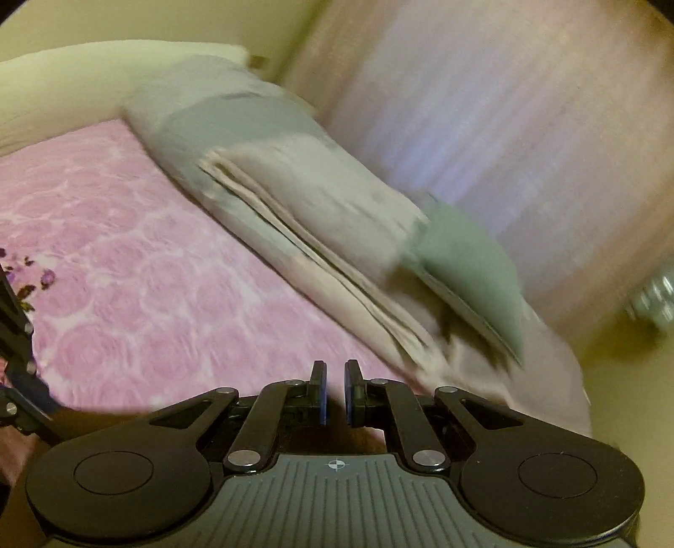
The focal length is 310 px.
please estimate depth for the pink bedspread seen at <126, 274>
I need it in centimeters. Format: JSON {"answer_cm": 44.6}
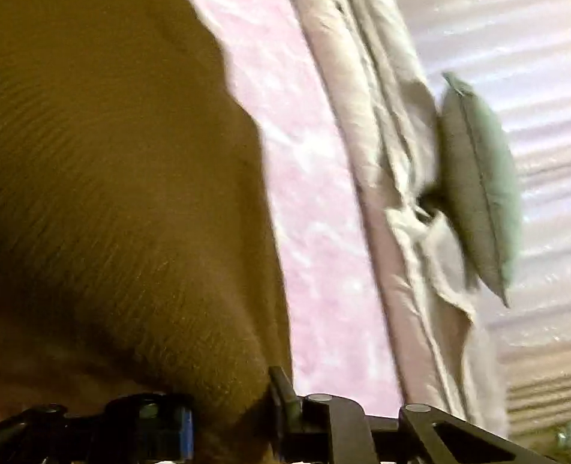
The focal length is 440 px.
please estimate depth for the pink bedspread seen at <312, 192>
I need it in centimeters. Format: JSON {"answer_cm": 50.6}
